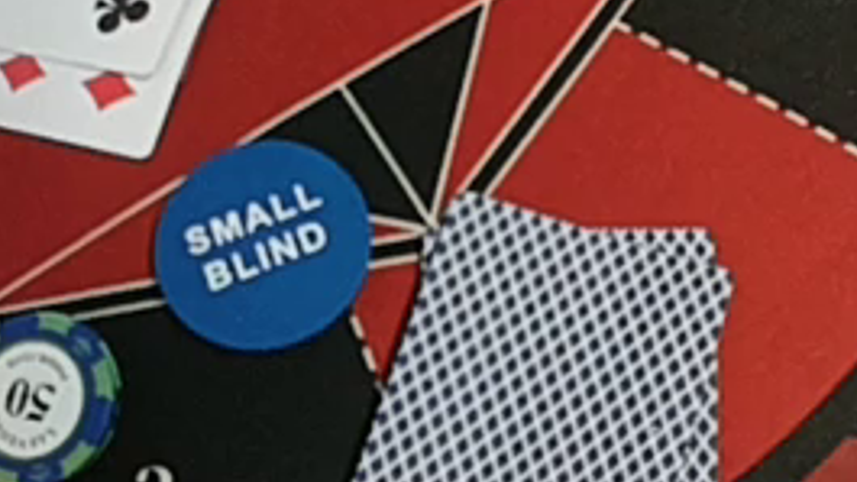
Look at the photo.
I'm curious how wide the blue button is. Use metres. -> My estimate is 0.048 m.
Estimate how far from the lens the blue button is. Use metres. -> That's 0.239 m.
